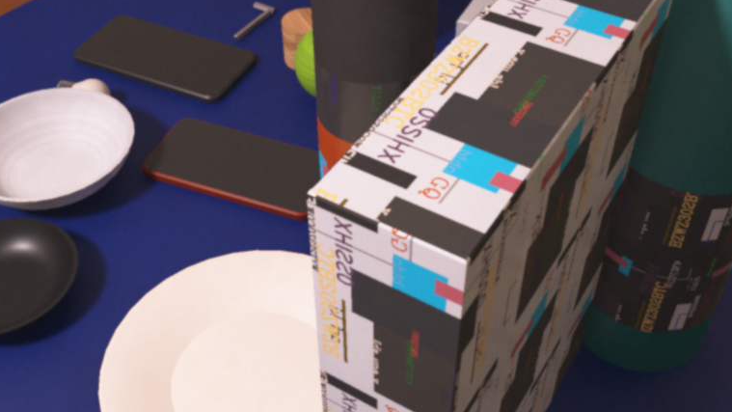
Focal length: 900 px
Which is further off, the hex key near 257,21 or the plate near 219,353? Return JSON.
Answer: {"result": "hex key"}
Compare the depth of the bowl near 45,148 and pixel 720,398; which is closer to the camera? Return JSON.
Answer: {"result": "pixel 720,398"}
If I'm looking through this camera, how far away is the phone near 166,58, in m? Return JSON.
Answer: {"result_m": 0.792}
Let me know the depth of pixel 425,54. Give it in m. Return JSON.
Answer: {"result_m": 0.535}
Is the camera more than 0.77 meters away from pixel 214,391? Return JSON.
Answer: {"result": false}
Determine the distance from the bowl near 45,148 to the phone near 166,58. Give it in m. Return JSON.
Answer: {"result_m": 0.139}
